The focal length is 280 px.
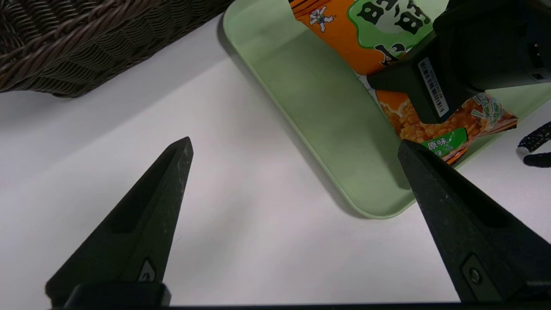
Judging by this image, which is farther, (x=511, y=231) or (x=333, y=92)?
(x=333, y=92)

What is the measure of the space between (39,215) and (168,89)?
0.547ft

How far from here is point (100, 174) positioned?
264 mm

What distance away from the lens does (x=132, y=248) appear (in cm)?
6.9

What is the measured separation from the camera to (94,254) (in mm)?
67

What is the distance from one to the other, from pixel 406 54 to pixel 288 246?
0.624 ft

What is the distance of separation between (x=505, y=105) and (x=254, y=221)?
0.279 meters

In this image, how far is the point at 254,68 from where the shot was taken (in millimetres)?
286

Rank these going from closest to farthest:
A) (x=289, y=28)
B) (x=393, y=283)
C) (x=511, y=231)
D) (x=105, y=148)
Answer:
(x=511, y=231)
(x=393, y=283)
(x=105, y=148)
(x=289, y=28)

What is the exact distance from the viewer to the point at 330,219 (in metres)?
0.255

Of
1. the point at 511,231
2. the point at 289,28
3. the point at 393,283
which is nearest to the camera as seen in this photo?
the point at 511,231

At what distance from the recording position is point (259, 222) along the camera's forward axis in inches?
10.01

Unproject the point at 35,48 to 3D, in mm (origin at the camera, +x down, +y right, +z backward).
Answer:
(-72, -159, -182)

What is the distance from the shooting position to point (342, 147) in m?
0.269

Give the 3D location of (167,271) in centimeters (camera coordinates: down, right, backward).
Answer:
(10.1, -9.6, -24.5)

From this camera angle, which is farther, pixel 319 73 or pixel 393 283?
pixel 319 73

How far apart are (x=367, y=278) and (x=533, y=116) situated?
0.772 ft

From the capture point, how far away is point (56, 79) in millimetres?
224

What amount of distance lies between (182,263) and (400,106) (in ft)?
0.774

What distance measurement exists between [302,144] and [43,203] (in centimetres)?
25.1

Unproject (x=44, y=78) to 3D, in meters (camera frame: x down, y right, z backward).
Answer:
(-0.061, -0.180, -0.214)

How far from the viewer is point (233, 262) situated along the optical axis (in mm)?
247

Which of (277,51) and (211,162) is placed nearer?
(211,162)
